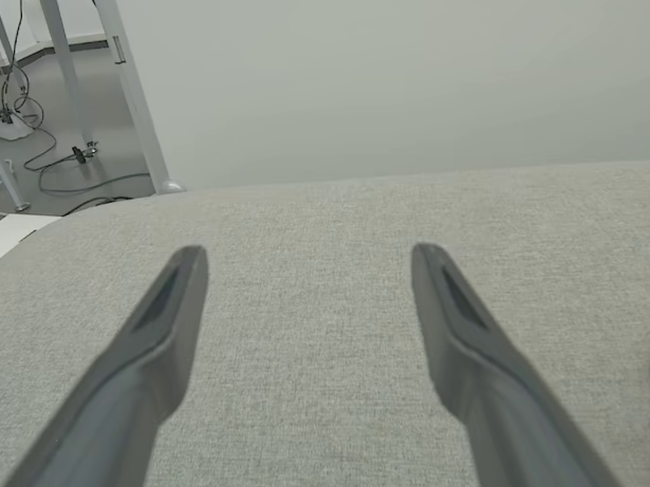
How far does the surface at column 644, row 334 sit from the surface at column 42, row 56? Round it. 319 cm
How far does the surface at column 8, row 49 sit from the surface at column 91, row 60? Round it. 61 cm
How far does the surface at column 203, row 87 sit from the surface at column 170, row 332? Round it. 63 cm
